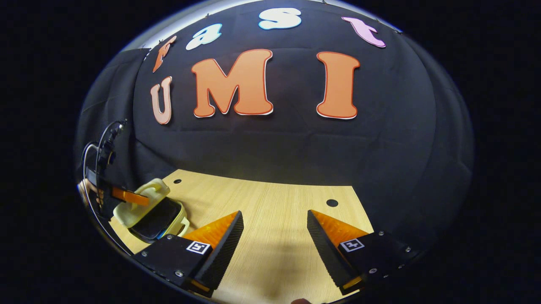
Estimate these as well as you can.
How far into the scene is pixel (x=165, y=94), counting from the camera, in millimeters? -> Depth: 480 millimeters.
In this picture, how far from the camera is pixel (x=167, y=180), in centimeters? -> 67.8 centimeters.
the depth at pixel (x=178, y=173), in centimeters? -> 76.7 centimeters.
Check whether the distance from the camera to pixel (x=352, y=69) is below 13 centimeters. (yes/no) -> No
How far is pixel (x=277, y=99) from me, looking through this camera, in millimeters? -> 438 millimeters.
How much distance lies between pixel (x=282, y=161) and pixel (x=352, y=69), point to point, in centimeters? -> Best guess: 51.0 centimeters.
